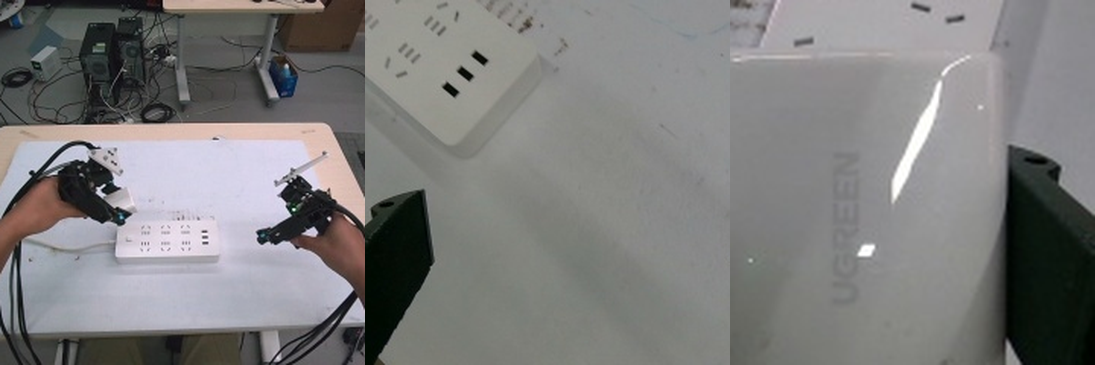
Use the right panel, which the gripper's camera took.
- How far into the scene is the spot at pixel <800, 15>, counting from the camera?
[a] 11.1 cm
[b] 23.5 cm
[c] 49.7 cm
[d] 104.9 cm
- b
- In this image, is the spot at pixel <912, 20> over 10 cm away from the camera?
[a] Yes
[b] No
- a
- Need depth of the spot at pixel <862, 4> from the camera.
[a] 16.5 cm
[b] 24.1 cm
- b
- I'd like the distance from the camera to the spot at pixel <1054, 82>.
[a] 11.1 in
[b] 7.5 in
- a
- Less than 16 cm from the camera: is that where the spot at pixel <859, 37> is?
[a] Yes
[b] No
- b
